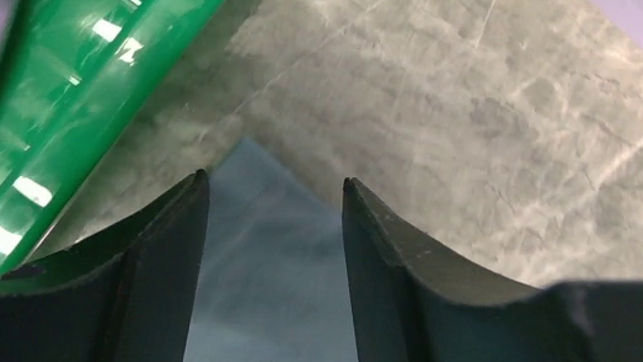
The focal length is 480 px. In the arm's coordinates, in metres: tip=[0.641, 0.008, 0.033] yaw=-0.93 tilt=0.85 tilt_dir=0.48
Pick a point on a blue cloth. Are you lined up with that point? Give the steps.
Blue cloth: at (272, 357)
Where the gripper would land if it went straight down: (269, 181)
Gap right in the image ≈ 0.001 m
Gap up in the image ≈ -0.062 m
Image right, in the arm's axes = (cos(yaw), sin(yaw)) = (cos(-0.93), sin(-0.93)) = (0.598, -0.802)
Image up, in the arm's axes = (-sin(yaw), cos(yaw)) = (0.802, 0.598)
Move = gap right × image right + gap up × image up = 0.001 × (0.598, -0.802) + (-0.062) × (0.802, 0.598) = (-0.049, -0.038) m
New position = tip + move = (0.641, 0.008) + (-0.049, -0.038) = (0.592, -0.030) m
Distance to move = √((-0.049)² + (-0.038)²) = 0.062 m
Lined up (within 0.02 m)? 0.062 ≥ 0.02, so no
